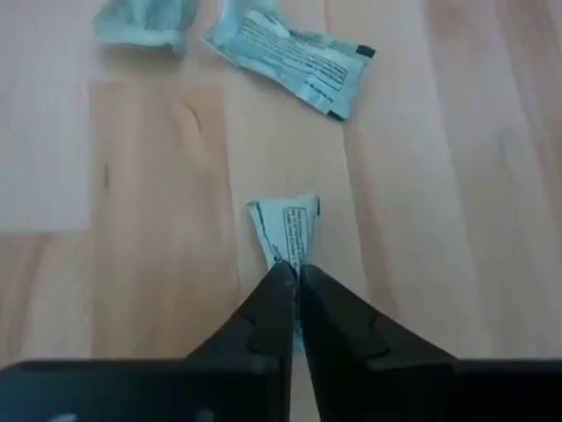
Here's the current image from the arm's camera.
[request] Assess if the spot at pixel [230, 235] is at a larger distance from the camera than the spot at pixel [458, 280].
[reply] No.
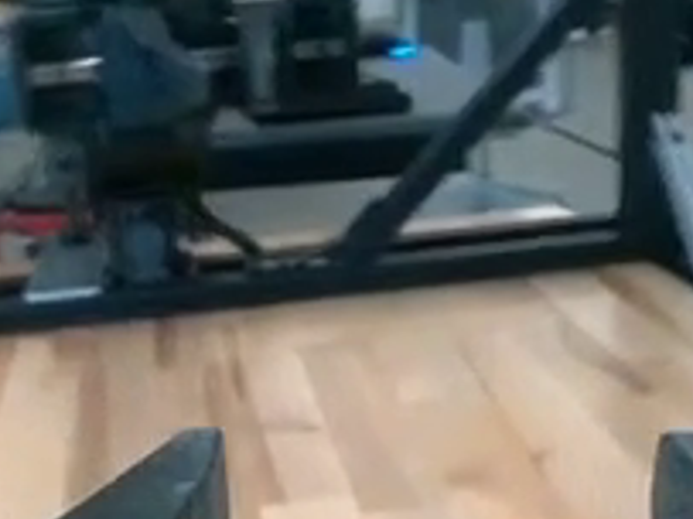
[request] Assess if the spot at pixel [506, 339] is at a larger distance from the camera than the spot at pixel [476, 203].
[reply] No.
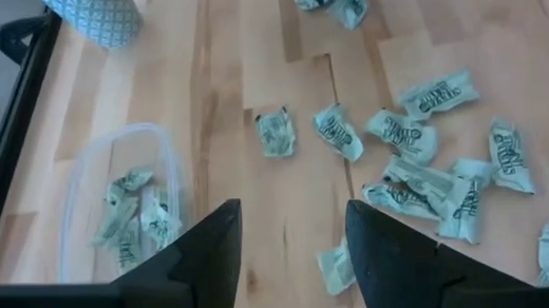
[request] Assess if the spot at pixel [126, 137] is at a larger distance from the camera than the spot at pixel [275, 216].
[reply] Yes.
